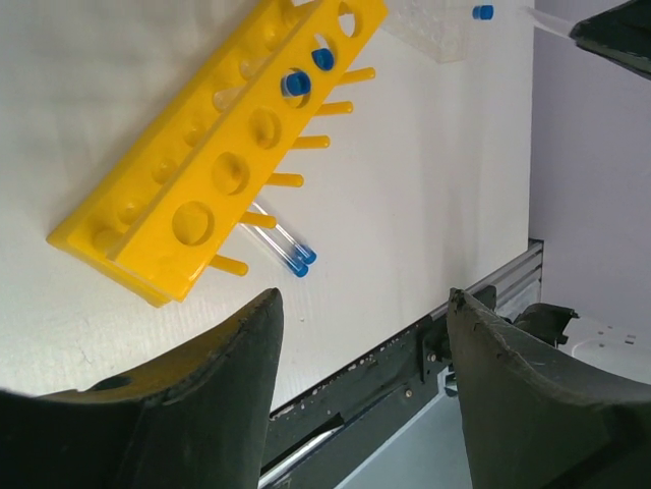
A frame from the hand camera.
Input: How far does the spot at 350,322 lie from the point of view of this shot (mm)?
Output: 441 mm
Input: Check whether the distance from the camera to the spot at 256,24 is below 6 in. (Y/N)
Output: N
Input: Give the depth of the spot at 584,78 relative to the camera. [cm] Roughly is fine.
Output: 66 cm
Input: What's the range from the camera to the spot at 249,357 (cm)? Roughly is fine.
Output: 11 cm
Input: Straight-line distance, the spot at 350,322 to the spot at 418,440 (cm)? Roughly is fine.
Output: 23 cm
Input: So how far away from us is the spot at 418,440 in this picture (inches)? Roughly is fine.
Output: 22 in
